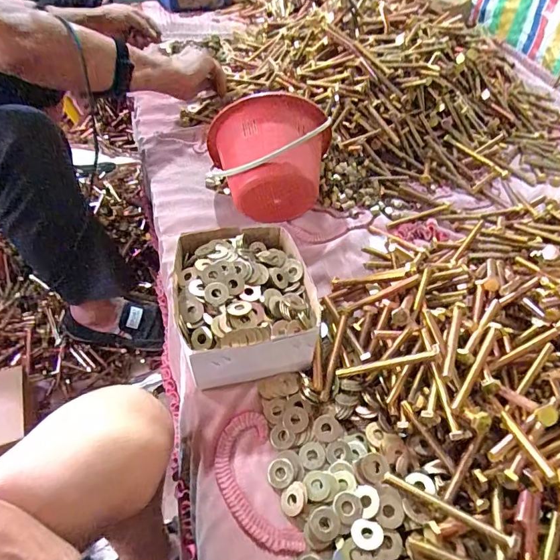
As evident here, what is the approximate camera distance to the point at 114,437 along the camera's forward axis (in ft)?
1.16

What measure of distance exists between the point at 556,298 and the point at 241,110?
443mm

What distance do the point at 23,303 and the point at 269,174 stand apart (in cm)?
71.4

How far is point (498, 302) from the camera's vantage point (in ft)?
1.53

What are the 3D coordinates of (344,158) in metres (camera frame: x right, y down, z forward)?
(0.108, -0.204, 0.716)

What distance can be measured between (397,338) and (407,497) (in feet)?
0.47

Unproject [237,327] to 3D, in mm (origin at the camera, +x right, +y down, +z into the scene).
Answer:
(-43, 48, 431)

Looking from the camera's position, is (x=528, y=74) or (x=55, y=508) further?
(x=528, y=74)

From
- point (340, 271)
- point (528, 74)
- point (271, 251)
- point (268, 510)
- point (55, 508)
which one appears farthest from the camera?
point (528, 74)

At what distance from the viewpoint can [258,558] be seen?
0.36 meters

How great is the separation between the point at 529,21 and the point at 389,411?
3.993ft

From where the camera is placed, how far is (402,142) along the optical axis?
0.73 metres

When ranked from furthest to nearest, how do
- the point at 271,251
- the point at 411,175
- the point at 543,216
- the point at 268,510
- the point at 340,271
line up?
the point at 411,175, the point at 543,216, the point at 340,271, the point at 271,251, the point at 268,510

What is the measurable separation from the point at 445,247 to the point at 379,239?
90 millimetres

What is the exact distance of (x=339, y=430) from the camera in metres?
0.42

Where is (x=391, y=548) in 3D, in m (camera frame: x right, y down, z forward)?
(0.089, 0.216, 0.345)

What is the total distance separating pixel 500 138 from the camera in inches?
32.42

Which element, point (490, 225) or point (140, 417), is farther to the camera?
point (490, 225)

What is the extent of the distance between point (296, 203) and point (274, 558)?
415 mm

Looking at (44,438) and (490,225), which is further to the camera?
(490,225)

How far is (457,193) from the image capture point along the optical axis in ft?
2.39

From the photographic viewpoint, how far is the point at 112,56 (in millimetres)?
594

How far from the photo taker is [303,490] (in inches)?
15.17
